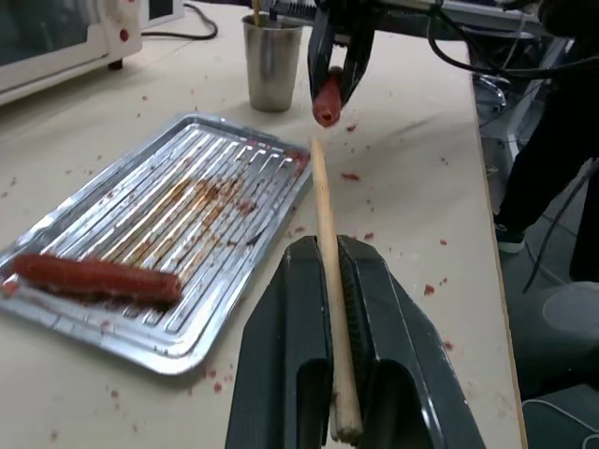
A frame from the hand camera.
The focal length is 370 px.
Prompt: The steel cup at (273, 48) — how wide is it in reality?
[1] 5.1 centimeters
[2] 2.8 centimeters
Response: [1]

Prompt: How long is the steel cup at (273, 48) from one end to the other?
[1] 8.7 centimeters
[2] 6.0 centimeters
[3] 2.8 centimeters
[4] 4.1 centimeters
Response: [1]

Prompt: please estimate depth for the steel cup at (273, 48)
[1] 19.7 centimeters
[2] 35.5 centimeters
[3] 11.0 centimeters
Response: [2]

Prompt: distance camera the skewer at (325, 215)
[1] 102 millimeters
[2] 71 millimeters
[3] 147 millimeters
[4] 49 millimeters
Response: [1]

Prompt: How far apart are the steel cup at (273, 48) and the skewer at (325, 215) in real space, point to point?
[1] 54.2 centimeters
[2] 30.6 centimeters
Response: [2]

